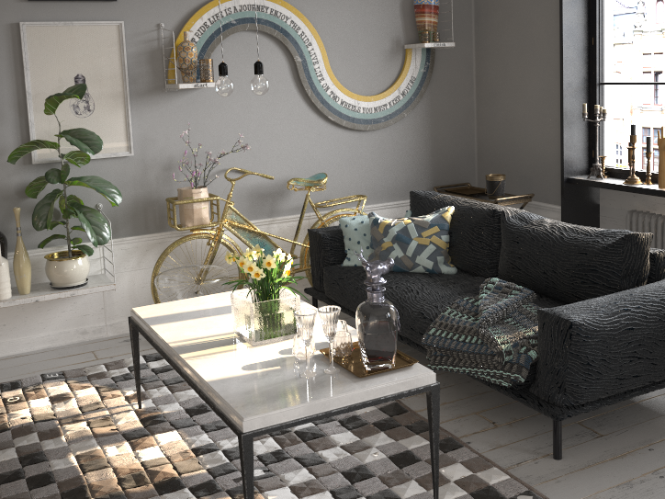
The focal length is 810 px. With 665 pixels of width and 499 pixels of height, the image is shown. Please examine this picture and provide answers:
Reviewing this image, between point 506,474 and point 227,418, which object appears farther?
point 506,474

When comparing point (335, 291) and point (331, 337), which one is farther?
point (335, 291)

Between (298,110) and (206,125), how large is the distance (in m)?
0.65

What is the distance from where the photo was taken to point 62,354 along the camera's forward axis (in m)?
4.78

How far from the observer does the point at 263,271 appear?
3.28 meters

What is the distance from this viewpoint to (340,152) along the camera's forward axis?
18.3 feet

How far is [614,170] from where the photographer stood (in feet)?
17.0

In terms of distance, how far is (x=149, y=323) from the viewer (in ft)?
11.6

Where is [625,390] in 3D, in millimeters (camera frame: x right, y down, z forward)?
(1179, 561, 3309)

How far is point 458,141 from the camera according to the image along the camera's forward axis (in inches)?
237

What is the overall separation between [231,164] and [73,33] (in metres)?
1.25

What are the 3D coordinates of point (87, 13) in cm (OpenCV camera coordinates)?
(-143, -138, 467)

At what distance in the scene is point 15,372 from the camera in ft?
14.8

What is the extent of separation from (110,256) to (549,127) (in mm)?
2952

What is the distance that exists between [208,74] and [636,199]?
281 cm

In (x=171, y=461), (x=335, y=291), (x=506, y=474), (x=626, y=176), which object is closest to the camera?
(x=506, y=474)

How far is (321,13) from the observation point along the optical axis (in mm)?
5336

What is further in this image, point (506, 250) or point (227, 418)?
point (506, 250)

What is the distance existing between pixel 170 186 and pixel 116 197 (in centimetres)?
48

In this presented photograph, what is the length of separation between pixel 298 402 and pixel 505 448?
114 centimetres

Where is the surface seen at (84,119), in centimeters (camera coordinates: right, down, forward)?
(-145, -77, 475)

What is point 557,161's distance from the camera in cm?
534

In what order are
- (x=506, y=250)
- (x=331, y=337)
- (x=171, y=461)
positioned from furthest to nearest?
(x=506, y=250), (x=171, y=461), (x=331, y=337)
